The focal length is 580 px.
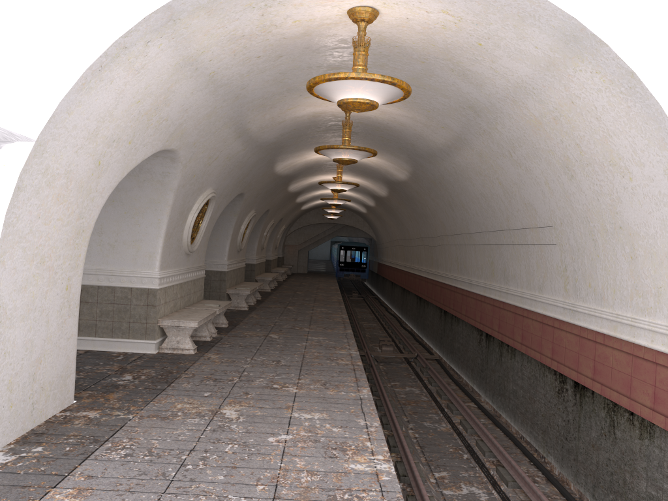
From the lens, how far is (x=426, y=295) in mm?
17462

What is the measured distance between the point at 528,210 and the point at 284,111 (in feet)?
12.9

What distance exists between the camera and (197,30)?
5025mm

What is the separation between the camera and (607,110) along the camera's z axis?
16.5 ft

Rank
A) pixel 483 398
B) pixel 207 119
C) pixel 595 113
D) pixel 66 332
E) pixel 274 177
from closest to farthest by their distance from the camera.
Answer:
1. pixel 595 113
2. pixel 66 332
3. pixel 207 119
4. pixel 483 398
5. pixel 274 177

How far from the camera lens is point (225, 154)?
9.41 m

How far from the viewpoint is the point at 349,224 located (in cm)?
3327

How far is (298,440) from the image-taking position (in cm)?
520

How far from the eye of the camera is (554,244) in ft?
24.6

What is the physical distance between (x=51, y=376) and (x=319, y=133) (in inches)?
287

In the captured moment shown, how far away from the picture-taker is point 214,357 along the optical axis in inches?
341

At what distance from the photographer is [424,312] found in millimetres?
18192

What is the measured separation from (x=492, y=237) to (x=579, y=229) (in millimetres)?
3551

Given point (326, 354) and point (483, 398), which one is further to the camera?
point (483, 398)

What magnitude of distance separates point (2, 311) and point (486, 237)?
323 inches

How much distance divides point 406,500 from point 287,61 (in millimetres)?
5131

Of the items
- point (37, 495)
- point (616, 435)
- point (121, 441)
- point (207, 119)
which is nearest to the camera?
point (37, 495)

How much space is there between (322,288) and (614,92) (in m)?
19.3

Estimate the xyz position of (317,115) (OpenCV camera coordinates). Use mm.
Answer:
(-282, -2285, 9812)

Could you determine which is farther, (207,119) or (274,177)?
(274,177)

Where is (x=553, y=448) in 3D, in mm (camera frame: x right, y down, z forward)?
(2949, 2660, 7771)

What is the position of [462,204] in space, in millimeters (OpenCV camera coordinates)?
(2545, -908, 11427)

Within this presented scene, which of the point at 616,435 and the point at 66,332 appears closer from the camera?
the point at 66,332
